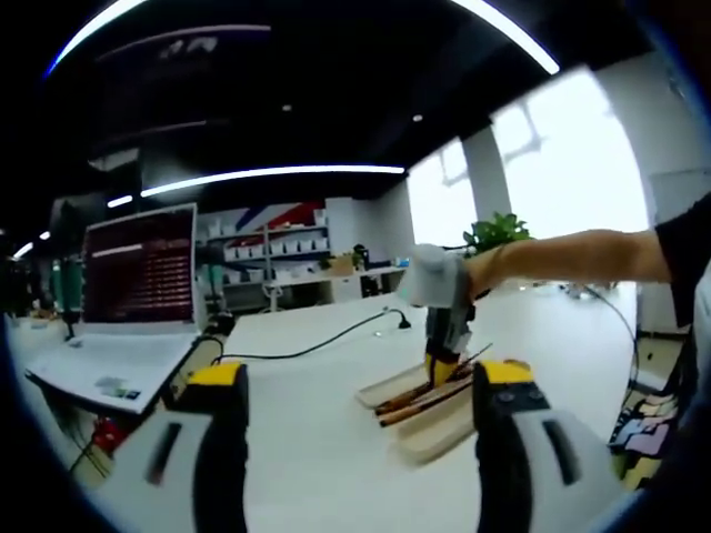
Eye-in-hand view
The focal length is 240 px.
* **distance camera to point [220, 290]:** 4.0 m
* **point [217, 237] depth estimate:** 4.3 m
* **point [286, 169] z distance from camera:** 3.5 m
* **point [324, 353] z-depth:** 0.5 m
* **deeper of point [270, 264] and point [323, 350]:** point [270, 264]
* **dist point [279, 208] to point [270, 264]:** 1.3 m
